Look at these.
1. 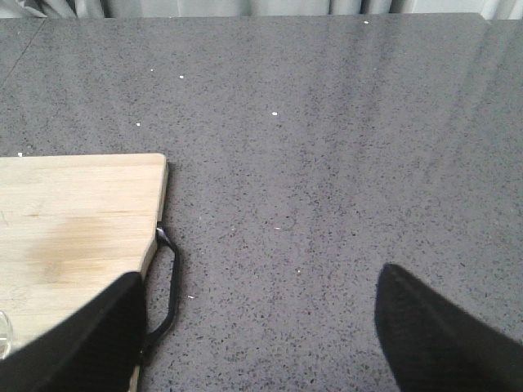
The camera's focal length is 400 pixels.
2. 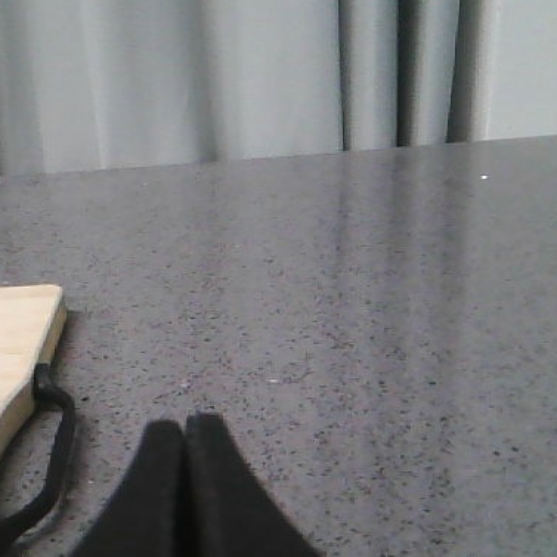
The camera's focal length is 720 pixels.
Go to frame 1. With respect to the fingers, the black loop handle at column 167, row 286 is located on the left.
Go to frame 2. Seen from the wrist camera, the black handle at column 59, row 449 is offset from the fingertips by 4.6 cm to the left.
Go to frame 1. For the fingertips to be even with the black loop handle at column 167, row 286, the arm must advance 16.9 cm.
